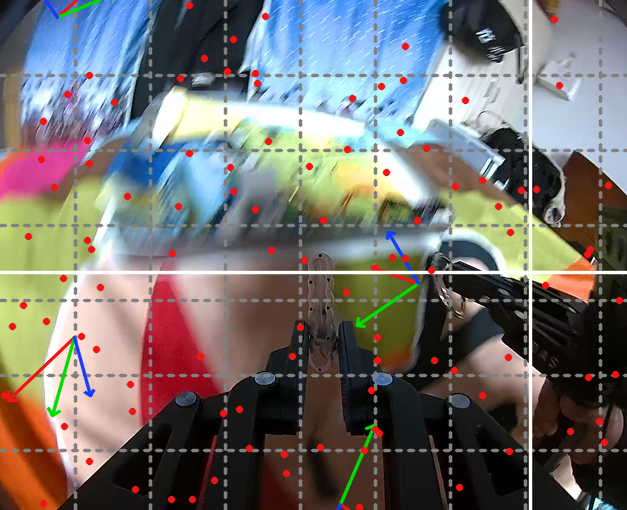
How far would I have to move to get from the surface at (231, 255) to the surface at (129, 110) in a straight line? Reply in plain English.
That's roughly 90.5 cm.
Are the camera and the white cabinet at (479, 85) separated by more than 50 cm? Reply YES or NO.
YES
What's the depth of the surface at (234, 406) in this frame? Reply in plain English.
It's about 6.3 cm away.
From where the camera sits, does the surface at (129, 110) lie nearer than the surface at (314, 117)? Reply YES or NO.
NO
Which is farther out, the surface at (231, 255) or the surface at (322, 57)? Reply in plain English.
The surface at (322, 57) is further.
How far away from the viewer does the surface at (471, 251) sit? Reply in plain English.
Roughly 33.1 cm.
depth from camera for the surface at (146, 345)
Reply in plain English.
Looks like 14.8 cm.
